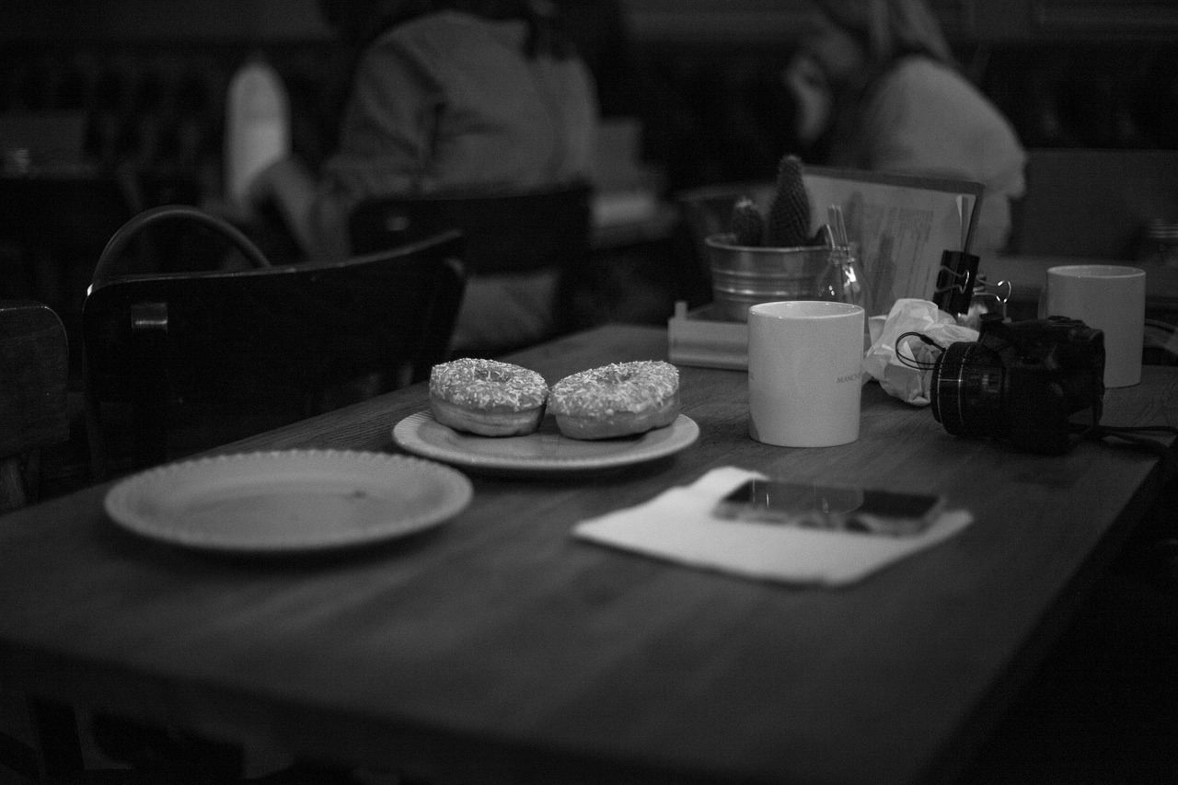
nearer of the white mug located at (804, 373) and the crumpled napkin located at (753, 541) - the crumpled napkin
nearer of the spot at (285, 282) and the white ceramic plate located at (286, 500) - the white ceramic plate located at (286, 500)
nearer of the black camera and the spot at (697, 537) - the spot at (697, 537)
